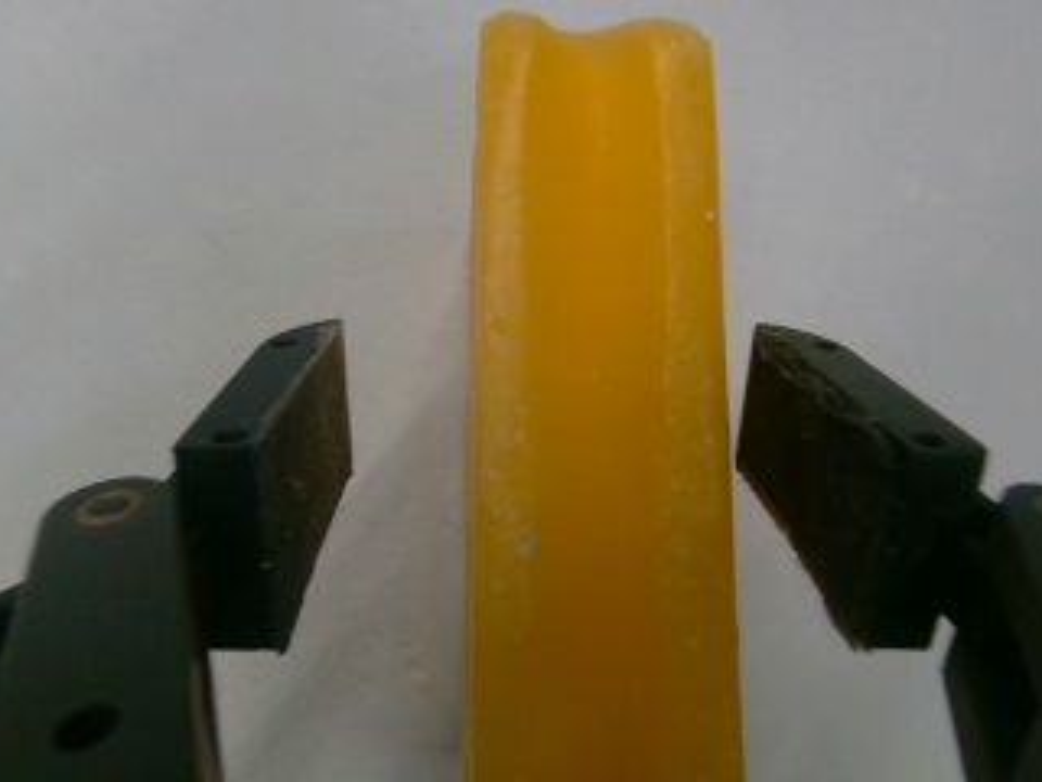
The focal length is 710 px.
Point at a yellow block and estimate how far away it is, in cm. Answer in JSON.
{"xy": [604, 698], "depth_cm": 6.9}
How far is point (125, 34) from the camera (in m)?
0.16
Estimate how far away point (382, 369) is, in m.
0.15
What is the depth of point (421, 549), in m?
0.14
